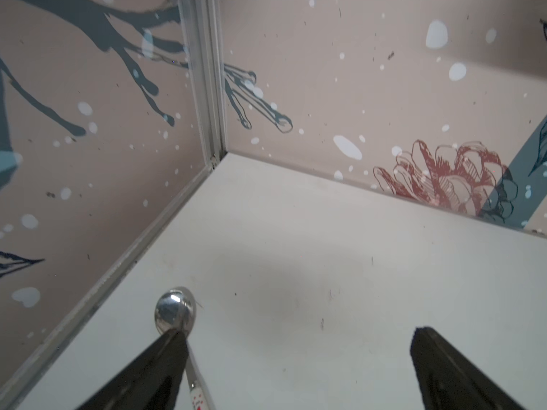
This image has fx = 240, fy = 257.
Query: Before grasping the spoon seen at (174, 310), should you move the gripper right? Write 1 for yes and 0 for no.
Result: 0
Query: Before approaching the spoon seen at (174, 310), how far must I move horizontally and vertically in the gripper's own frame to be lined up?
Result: 0.139 metres left and 0.130 metres down.
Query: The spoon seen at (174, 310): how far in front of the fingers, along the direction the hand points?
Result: Approx. 0.123 metres.
